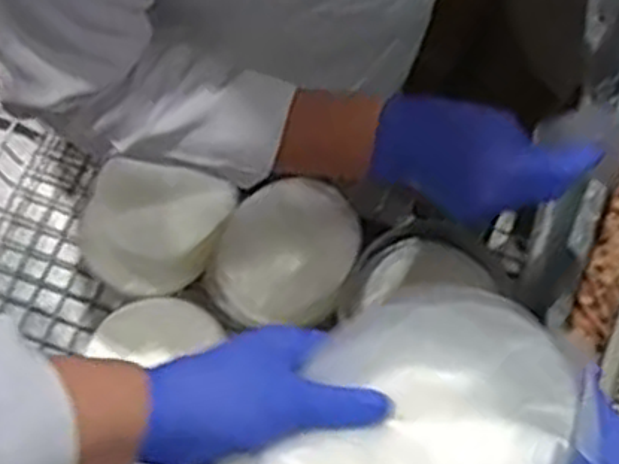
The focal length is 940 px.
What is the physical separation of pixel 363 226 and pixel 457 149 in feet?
0.929

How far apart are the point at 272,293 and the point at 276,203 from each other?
85 mm

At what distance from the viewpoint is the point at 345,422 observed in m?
0.507

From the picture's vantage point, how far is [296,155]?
659 mm

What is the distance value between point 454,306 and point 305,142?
0.192 m

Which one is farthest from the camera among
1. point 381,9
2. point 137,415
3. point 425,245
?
point 425,245

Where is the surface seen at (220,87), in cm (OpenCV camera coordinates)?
(-6.1, -9.9, 64.9)

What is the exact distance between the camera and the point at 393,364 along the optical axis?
51.3 cm

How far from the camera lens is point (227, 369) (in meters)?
0.499

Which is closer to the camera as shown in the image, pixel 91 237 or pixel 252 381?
pixel 252 381

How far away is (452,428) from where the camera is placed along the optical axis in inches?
19.96

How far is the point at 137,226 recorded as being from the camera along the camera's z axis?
905mm

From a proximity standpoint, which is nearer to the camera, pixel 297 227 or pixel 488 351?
pixel 488 351

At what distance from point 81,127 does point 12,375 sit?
0.259 m

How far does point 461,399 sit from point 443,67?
940 millimetres

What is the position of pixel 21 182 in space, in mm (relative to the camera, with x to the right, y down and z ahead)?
(-287, -49, 945)

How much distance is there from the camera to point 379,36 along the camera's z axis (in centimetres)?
81.0

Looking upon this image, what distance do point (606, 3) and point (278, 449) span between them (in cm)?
70.8

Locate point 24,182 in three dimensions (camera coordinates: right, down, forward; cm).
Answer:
(-28.4, -4.9, 94.7)

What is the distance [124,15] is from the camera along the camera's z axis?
620 millimetres

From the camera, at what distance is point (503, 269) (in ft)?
2.912

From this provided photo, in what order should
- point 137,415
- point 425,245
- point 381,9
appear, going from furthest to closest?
point 425,245 > point 381,9 > point 137,415
